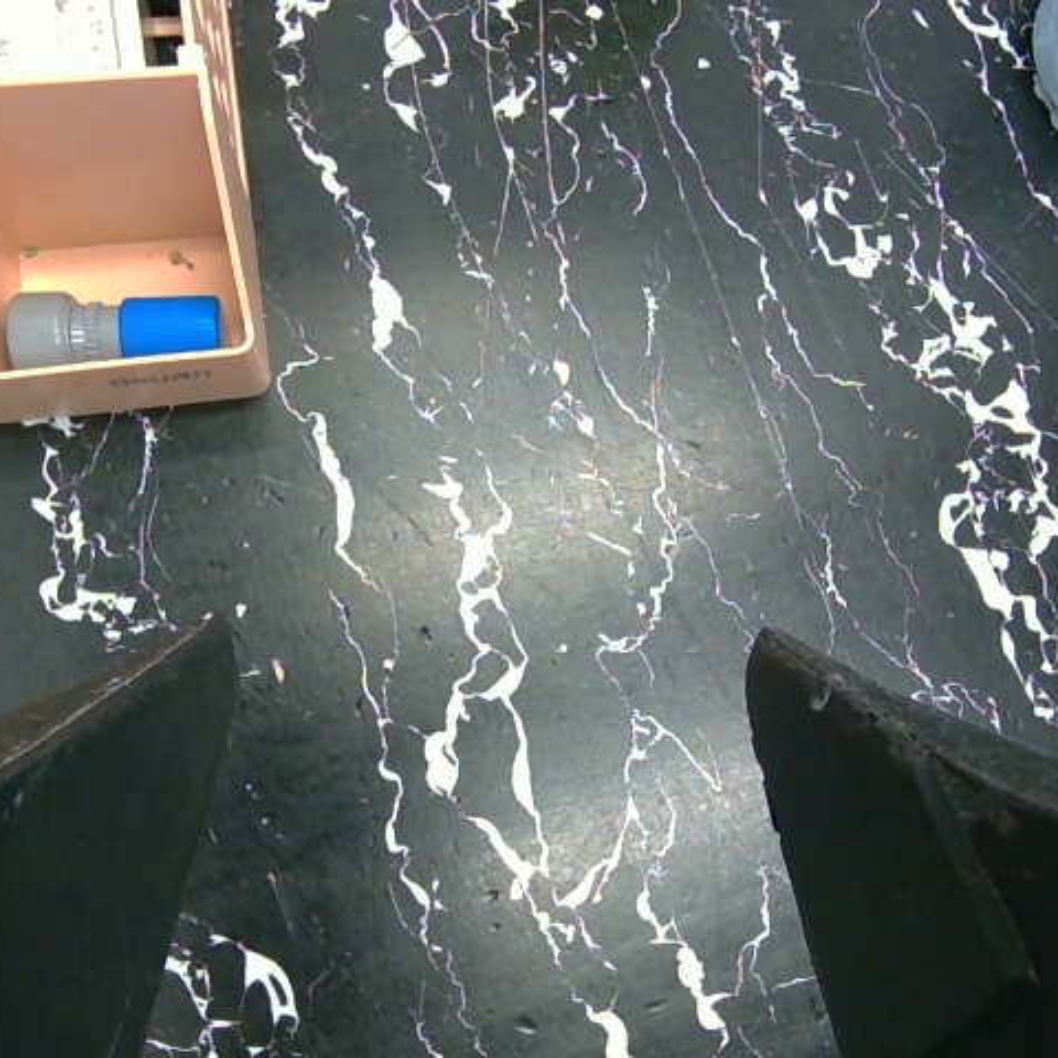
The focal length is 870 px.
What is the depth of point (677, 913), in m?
0.30
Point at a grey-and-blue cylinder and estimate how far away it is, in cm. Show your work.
Location: (56, 329)
Endpoints: (7, 331), (221, 331)
Size in pixels = 221 - 7 = 214 px
Actual size ≈ 6.4 cm
Distance = focal length × actual size / size in pixels = 870 × 6.4 / 214 = 26.0 cm
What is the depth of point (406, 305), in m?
0.32
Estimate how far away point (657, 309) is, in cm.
33.0
